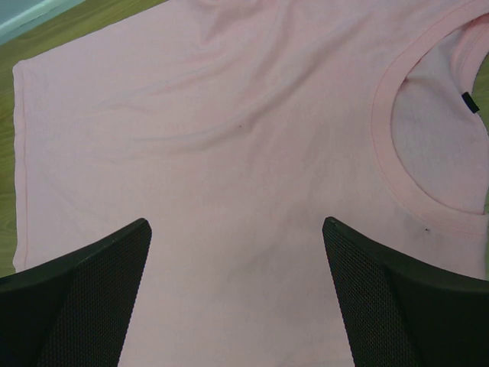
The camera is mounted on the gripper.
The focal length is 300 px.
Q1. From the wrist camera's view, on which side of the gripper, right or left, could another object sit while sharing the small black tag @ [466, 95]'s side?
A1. Right

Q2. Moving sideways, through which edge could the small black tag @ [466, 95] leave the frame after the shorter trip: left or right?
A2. Right

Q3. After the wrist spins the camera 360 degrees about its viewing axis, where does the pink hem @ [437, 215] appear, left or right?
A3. Right

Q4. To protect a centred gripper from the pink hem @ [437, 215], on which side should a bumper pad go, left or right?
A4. Right

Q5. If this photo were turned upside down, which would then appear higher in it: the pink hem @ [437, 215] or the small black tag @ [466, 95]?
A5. The pink hem

